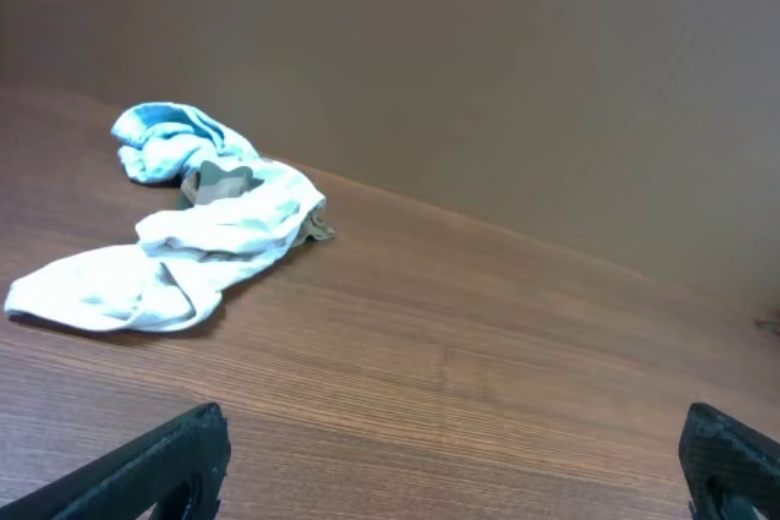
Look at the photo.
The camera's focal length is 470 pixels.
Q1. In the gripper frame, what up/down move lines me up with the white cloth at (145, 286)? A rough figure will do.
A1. It's 3 in down.

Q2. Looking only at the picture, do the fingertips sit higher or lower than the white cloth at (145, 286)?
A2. The fingertips are lower in the picture.

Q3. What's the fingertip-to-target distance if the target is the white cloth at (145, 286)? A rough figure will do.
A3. 11 in, roughly.

